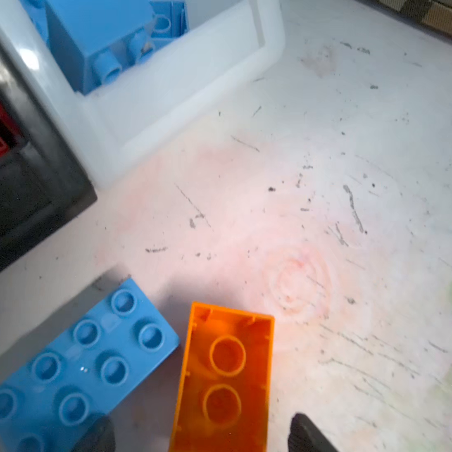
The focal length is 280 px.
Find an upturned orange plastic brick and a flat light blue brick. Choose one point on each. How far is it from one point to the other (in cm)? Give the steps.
Upturned orange plastic brick: pixel (224, 382), depth ≈ 9.8 cm
Flat light blue brick: pixel (79, 378), depth ≈ 9.5 cm
Difference across the image ≈ 4.9 cm
Depth difference = 9.8 - 9.5 = 0.3 cm
Distance = √(difference across the image² + depth difference²) = √(4.9² + 0.3²) = 4.9 cm
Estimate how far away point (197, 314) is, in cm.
10.3
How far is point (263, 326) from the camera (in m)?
0.104
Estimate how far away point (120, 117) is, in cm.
10.4
